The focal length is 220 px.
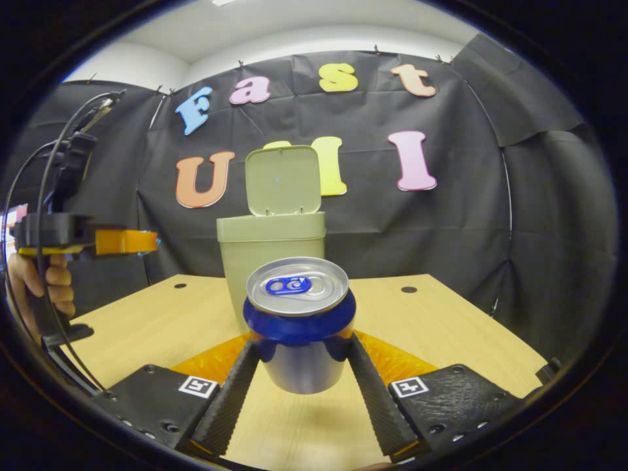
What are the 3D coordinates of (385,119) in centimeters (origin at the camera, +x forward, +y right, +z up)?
(74.6, 31.7, 57.7)

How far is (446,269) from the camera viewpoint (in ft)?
2.46

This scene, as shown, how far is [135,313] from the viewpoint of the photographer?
42.6 cm

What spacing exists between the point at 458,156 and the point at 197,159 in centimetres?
118.9

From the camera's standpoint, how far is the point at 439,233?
2.439 ft

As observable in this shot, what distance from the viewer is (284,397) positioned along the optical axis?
0.22m

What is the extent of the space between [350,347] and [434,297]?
546 mm

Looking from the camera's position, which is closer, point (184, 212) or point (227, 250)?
point (227, 250)

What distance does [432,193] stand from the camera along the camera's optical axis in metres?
0.72

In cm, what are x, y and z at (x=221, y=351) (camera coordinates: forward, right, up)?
(9.9, -5.5, -7.9)

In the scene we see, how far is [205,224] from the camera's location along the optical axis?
847 mm

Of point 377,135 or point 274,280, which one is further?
point 377,135

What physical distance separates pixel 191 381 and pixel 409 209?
844 millimetres

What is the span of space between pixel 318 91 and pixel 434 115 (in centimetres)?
55.2

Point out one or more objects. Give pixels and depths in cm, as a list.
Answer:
- blue-and-silver pop can (299, 326): 9.0 cm
- bin (267, 252): 34.6 cm
- desktop (441, 320): 39.7 cm

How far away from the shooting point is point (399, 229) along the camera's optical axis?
0.78m

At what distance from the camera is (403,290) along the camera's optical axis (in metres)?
0.62
